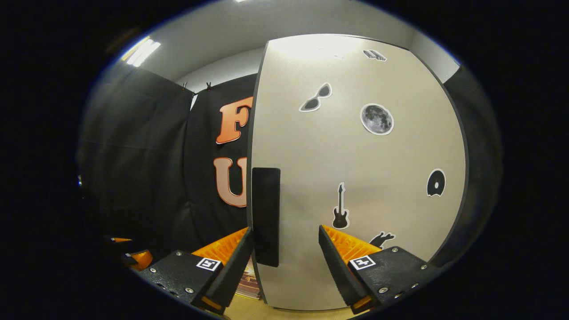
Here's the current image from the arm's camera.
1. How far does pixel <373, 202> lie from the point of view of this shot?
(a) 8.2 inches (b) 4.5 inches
(b)
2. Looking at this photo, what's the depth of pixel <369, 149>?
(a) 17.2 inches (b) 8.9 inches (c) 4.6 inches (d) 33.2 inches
(c)
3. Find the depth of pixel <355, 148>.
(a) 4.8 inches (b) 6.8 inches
(a)
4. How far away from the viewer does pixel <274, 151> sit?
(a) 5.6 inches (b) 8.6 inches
(a)
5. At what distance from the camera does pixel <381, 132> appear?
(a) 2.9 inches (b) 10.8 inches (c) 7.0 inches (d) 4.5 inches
(d)
